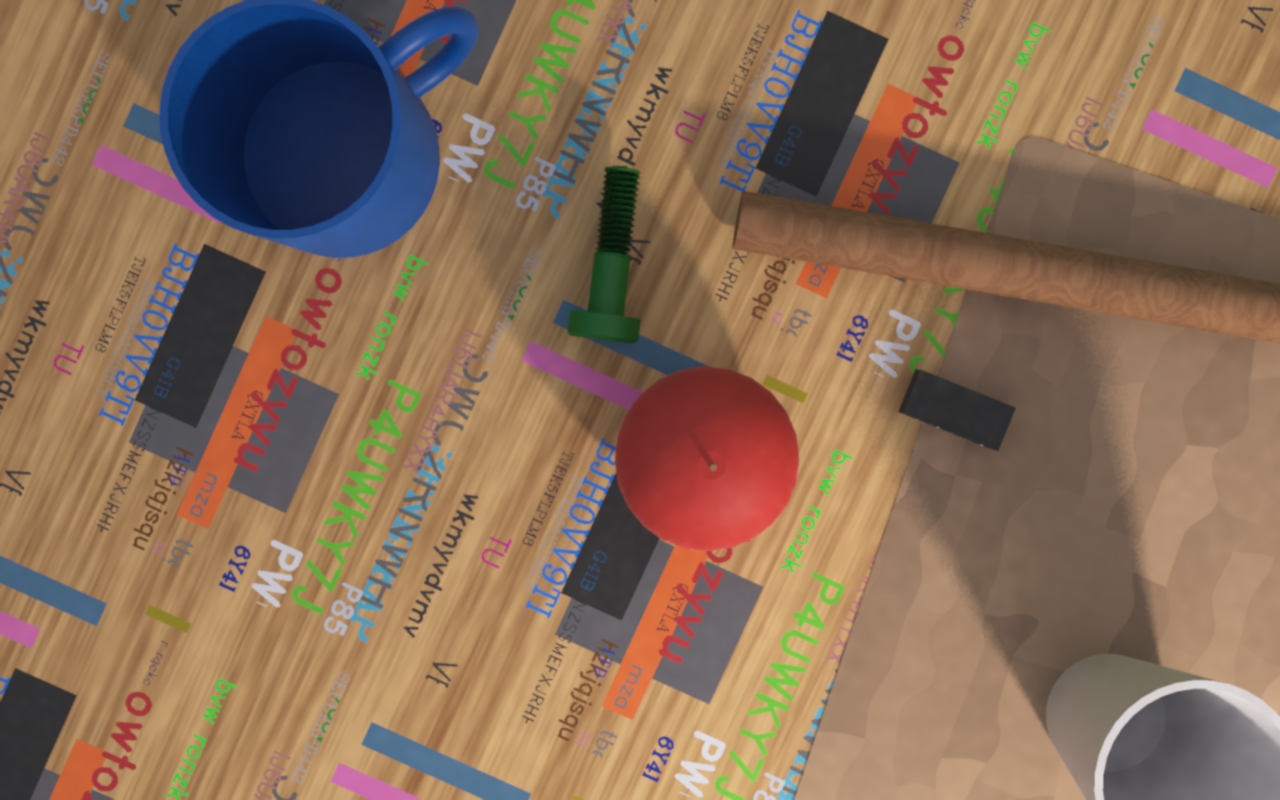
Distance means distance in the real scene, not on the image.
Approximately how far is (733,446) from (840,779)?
17.5 centimetres

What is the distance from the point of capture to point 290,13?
48.2 cm

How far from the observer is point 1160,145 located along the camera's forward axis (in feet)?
1.874

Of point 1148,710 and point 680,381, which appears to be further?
point 1148,710

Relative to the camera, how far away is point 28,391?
571 millimetres

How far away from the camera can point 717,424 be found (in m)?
0.506

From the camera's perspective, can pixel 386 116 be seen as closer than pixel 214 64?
No

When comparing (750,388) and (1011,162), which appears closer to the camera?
(750,388)

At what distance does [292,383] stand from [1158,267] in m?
0.372

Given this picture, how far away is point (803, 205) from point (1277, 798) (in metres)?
0.293

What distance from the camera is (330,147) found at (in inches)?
22.22

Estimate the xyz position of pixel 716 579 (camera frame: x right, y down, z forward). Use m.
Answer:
(0.034, 0.079, 0.576)

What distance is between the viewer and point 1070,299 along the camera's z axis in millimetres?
552

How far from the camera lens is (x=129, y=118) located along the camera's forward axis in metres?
0.567

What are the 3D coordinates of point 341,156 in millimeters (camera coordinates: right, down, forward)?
(-128, -105, 564)

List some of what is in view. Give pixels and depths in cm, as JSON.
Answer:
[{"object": "mug", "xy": [308, 123], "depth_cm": 56.4}, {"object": "block", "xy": [957, 409], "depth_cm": 56.3}]

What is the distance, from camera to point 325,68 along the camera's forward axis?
56.3cm

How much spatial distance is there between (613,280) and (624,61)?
98 millimetres
